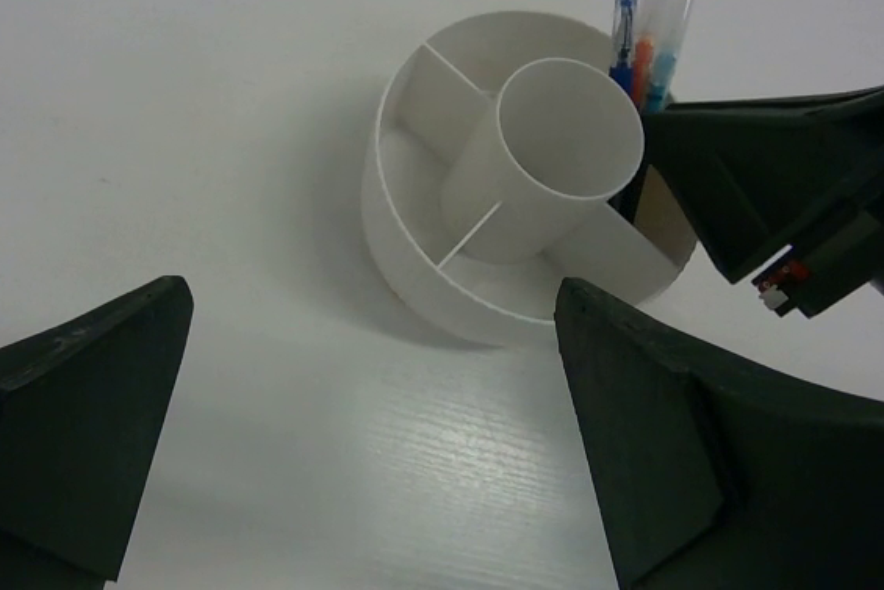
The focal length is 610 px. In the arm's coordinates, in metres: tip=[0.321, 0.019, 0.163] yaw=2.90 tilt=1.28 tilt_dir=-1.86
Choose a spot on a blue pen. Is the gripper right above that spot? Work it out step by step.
Blue pen: pixel (620, 66)
Going straight down, the gripper lands at: (328, 382)
Gap right in the picture: about 0.118 m
Gap up in the picture: about 0.125 m
Picture right, in the arm's axes = (cos(yaw), sin(yaw)) = (cos(2.90), sin(2.90)) = (-0.971, 0.239)
Picture up, in the arm's axes = (-sin(yaw), cos(yaw)) = (-0.239, -0.971)
Move = gap right * picture right + gap up * picture up = 0.118 * (-0.971, 0.239) + 0.125 * (-0.239, -0.971) = (-0.144, -0.093) m
New position = tip + move = (0.321, 0.019) + (-0.144, -0.093) = (0.177, -0.074) m
Distance to move = sqrt((-0.144)^2 + (-0.093)^2) = 0.171 m
Lined up (within 0.02 m)? 0.171 >= 0.02, so no
